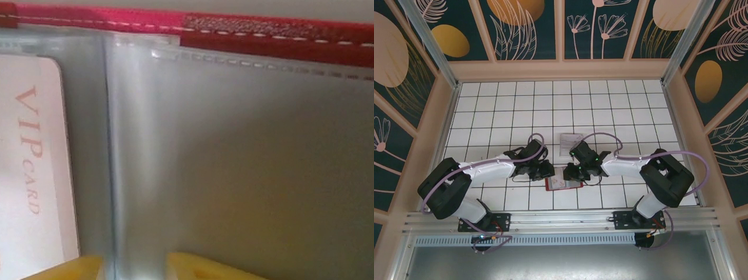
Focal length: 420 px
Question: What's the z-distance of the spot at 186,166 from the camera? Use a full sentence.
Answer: The z-distance from the camera to the spot at 186,166 is 0.081 m.

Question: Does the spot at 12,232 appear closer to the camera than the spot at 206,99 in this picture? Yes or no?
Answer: no

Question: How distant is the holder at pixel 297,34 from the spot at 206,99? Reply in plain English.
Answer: Straight-line distance, the spot at 206,99 to the holder at pixel 297,34: 0.019 m.

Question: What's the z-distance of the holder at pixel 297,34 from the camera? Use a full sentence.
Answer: The camera is separated from the holder at pixel 297,34 by 0.066 m.

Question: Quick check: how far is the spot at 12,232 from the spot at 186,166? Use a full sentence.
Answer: In the real scene, the spot at 12,232 and the spot at 186,166 are separated by 0.052 m, point to point.

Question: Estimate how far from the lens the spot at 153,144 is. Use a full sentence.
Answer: The spot at 153,144 lies at roughly 0.082 m from the camera.

